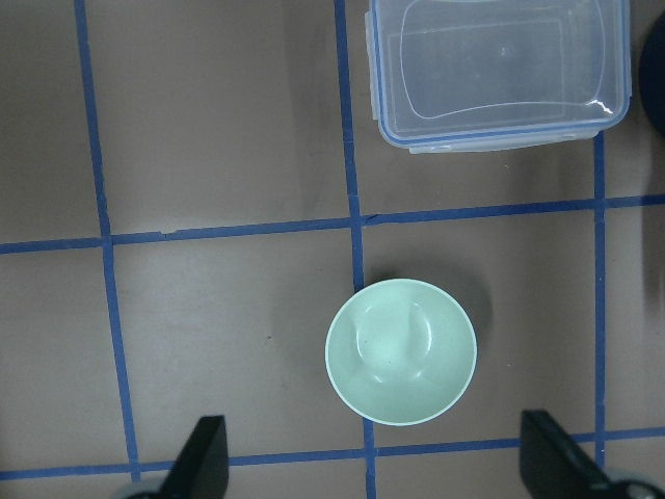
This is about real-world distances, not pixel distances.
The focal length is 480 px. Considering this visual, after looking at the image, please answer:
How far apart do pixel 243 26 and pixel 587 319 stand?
438mm

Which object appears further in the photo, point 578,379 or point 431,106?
point 578,379

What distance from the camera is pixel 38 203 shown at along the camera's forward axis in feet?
1.53

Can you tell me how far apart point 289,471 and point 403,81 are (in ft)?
1.30

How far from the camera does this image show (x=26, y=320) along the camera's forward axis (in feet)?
1.57

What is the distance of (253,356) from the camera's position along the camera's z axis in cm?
48.5

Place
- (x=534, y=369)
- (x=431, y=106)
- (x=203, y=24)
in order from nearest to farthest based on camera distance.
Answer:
(x=431, y=106) → (x=203, y=24) → (x=534, y=369)

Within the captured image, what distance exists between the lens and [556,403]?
0.49 meters

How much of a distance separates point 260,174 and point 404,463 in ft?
1.08

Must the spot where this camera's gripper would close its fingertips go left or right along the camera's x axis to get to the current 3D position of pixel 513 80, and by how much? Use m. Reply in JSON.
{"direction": "right", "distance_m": 0.127}

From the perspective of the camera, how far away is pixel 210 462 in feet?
0.42

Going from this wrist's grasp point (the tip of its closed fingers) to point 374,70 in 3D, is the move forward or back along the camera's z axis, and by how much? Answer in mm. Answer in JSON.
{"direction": "forward", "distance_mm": 219}

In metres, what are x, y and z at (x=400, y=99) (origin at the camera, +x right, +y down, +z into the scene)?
(0.048, -0.115, 0.377)

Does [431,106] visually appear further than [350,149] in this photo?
No

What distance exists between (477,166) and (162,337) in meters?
0.35

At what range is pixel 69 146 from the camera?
459mm

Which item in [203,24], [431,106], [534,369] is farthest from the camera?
[534,369]

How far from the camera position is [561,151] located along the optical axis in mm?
459

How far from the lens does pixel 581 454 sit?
119 millimetres

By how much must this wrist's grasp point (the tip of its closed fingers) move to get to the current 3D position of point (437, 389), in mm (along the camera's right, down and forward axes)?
(83, 75, 293)

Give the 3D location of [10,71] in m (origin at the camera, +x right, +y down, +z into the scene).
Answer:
(-0.311, -0.166, 0.451)

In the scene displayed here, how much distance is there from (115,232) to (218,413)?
20.9cm

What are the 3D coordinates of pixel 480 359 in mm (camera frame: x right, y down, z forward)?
(143, 114, 485)

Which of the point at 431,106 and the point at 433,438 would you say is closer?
the point at 431,106

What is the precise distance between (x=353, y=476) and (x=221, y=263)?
0.26 meters

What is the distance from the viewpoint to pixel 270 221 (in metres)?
0.47

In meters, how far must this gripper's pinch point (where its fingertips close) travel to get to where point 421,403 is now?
0.31
